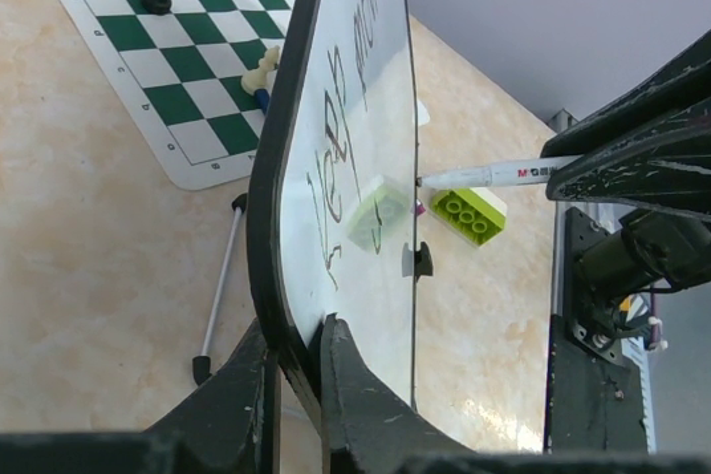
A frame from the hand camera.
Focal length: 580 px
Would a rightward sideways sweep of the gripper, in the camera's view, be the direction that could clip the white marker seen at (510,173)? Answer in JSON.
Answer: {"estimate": "yes"}
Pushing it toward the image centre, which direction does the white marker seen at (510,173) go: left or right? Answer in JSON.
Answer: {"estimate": "left"}
